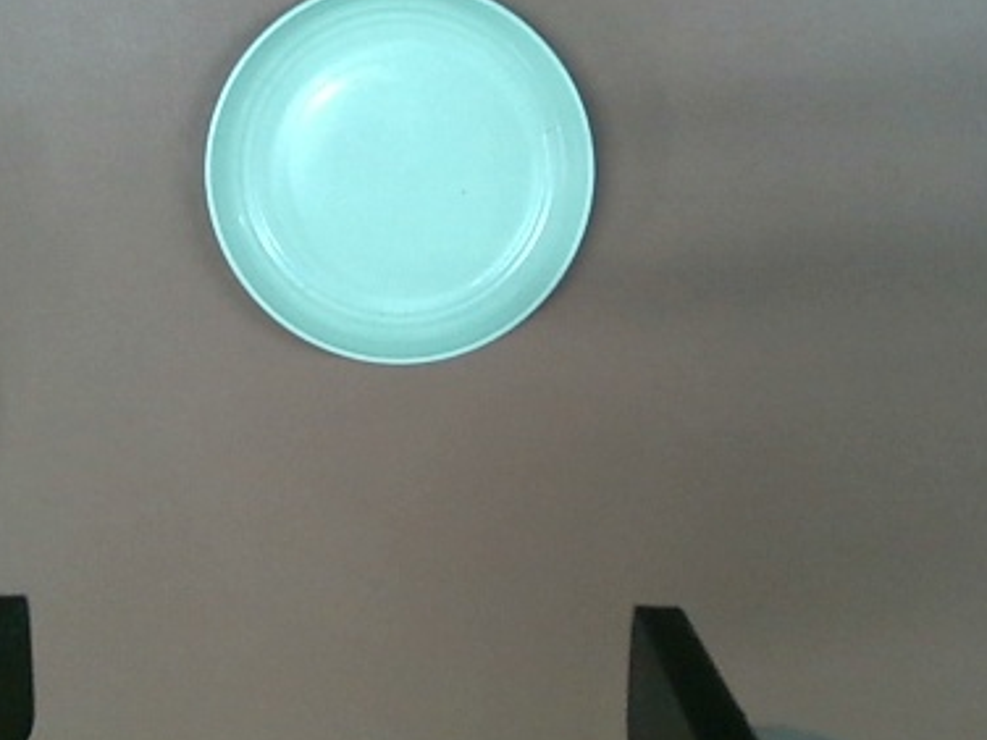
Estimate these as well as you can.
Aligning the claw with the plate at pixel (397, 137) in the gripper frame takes 10 mm right and 104 mm up.
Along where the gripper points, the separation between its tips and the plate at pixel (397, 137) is 384 mm.
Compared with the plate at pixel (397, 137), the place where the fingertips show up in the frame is lower.
